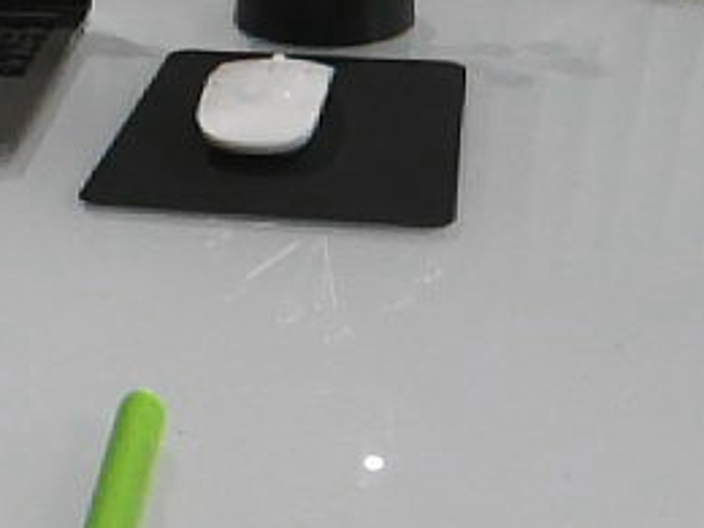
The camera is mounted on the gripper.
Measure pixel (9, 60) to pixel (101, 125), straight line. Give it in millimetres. 87 mm
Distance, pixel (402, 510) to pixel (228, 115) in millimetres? 274 mm
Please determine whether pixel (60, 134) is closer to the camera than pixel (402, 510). no
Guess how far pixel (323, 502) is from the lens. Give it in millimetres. 399 mm
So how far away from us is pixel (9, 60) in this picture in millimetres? 711 mm
